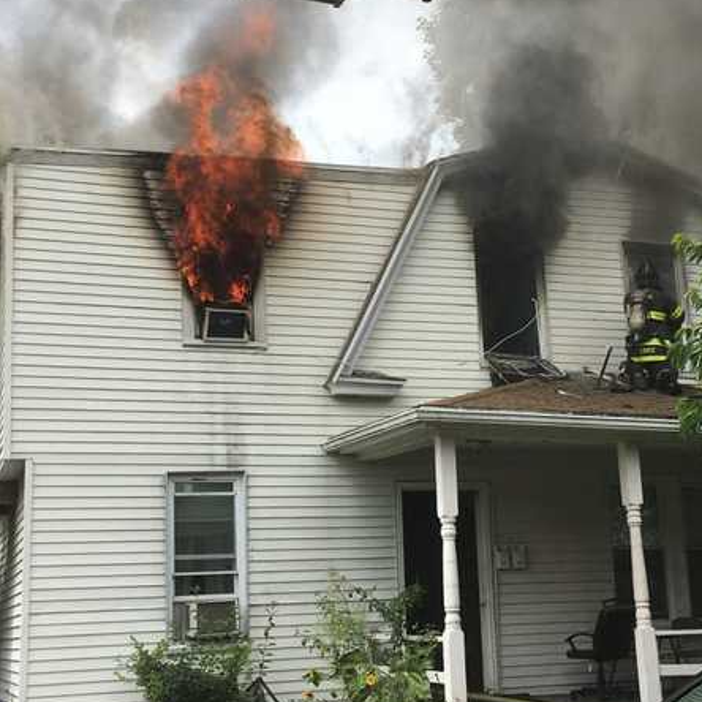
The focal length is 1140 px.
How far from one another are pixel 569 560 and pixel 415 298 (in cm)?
342

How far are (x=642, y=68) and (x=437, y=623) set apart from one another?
654 cm

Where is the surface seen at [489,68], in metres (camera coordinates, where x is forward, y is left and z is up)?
(12.93, -1.58, 3.22)

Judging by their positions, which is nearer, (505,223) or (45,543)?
(45,543)

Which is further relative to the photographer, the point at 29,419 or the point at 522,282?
the point at 522,282

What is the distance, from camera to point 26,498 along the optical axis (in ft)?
36.6

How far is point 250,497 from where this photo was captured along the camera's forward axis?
468 inches

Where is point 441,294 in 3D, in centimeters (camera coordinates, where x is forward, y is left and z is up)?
(1288, -103, 64)

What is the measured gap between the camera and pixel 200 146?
12331mm

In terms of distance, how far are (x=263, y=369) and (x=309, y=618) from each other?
264 cm

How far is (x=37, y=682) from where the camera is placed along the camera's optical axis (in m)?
10.8

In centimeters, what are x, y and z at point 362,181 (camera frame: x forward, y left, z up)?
(1306, -14, 195)

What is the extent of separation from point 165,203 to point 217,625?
14.6ft

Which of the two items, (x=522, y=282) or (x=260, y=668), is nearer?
(x=260, y=668)

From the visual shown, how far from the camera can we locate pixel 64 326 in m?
11.6

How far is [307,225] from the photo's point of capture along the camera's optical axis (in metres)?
12.8

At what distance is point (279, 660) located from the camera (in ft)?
38.0

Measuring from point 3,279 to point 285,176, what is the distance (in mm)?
3243

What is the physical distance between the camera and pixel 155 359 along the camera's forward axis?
11.9 meters

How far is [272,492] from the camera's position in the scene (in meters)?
12.0

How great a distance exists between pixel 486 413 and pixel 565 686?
12.5ft
